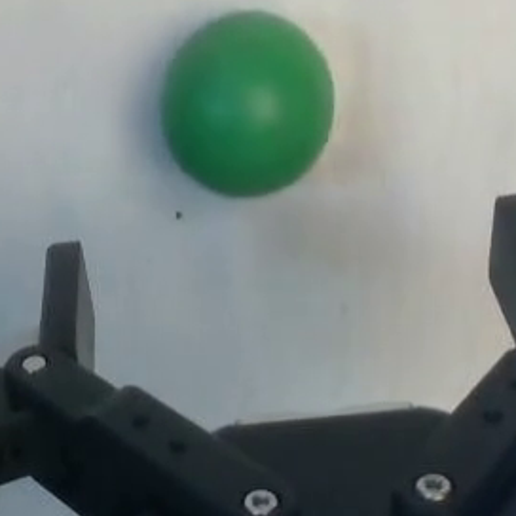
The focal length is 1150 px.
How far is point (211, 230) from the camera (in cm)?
33.1
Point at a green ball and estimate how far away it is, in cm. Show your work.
Location: (249, 92)
Edge pixels: (247, 12), (247, 194)
Apparent span = 194 - 12 = 182 px
Actual span ≈ 4.3 cm
Depth = focal length × actual span / apparent span = 1150 × 4.3 / 182 = 27.2 cm
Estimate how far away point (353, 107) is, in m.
0.309
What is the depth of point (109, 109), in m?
0.315
